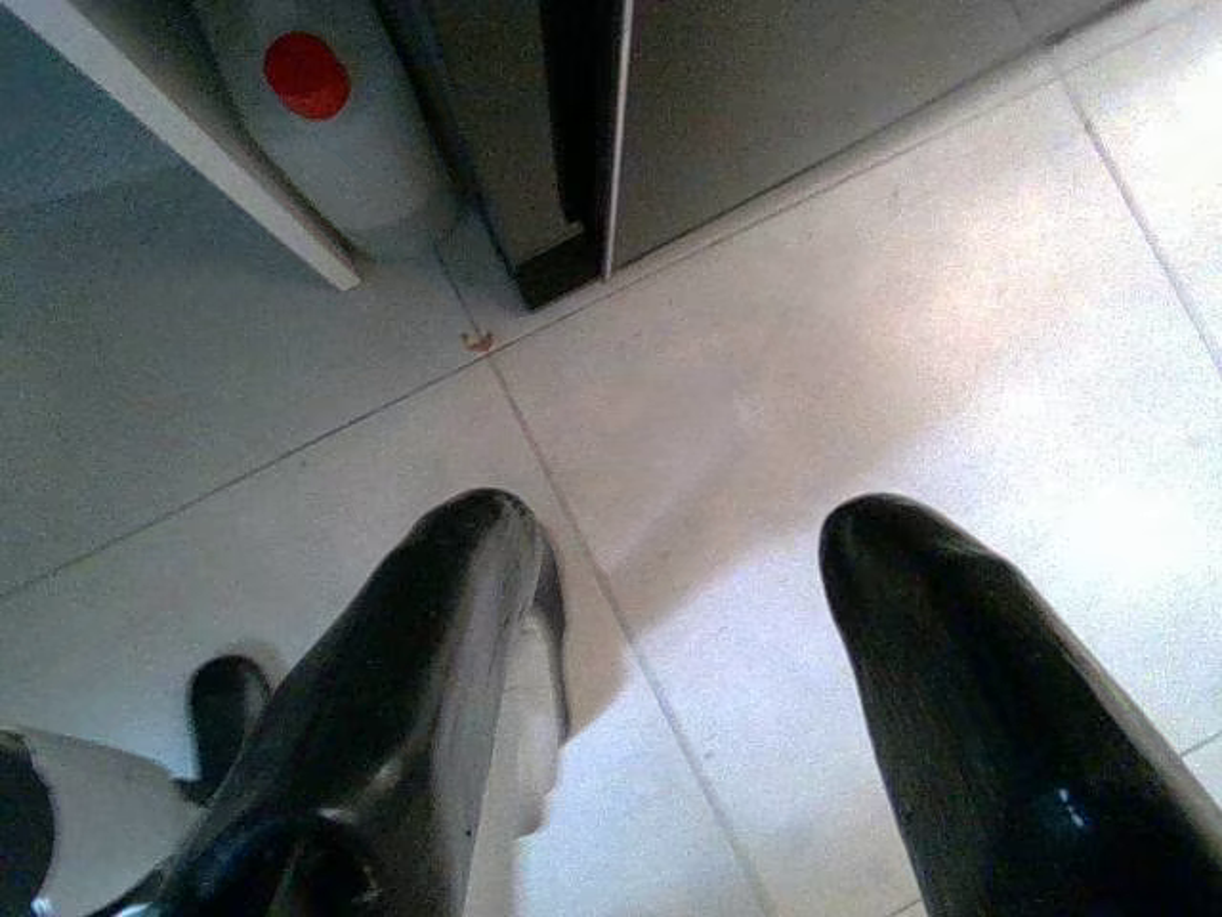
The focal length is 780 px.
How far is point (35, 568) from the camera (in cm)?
63.0
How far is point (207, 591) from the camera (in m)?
0.636
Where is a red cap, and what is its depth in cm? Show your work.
Location: (306, 75)
Endpoints: (280, 103), (333, 50)
Size in pixels = √((333 − 280)² + (103 − 50)²) = 75 px
Actual size ≈ 4.5 cm
Distance from the camera = focal length × actual size / size in pixels = 780 × 4.5 / 75 = 46.8 cm
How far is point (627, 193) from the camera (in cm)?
47.1
